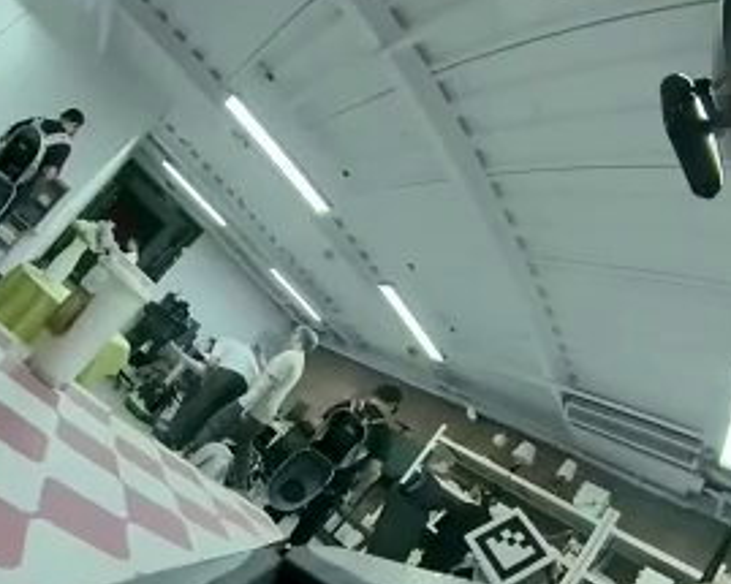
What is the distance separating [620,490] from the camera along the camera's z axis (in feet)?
12.26

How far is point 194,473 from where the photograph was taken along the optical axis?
23.35 inches

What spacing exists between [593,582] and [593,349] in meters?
1.95

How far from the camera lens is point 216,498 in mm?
555

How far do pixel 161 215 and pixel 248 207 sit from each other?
112.8 cm

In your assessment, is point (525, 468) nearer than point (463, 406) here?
Yes

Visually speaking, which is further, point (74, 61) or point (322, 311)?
point (322, 311)

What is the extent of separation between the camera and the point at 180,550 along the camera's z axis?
0.33 meters

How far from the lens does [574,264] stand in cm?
290.5

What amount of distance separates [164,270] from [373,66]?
3420 mm

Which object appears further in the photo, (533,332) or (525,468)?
(525,468)

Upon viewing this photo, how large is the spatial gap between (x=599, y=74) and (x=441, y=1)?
853 mm

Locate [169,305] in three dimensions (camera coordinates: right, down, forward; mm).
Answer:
(-2213, 119, 4316)

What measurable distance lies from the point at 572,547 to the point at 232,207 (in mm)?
5190

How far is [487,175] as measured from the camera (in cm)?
280.1

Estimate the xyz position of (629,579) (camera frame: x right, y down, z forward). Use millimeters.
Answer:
(2428, 2362, 2881)

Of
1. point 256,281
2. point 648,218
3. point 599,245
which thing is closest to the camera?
point 648,218

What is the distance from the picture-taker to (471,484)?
4187mm

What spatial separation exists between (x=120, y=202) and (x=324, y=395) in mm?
3617

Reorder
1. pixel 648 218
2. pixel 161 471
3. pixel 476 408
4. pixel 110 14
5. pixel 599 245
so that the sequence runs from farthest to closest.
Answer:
pixel 476 408, pixel 110 14, pixel 599 245, pixel 648 218, pixel 161 471

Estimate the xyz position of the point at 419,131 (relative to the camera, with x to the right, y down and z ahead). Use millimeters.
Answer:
(399, -1121, 2881)

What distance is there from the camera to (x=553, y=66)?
194.1cm

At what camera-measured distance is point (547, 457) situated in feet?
13.45
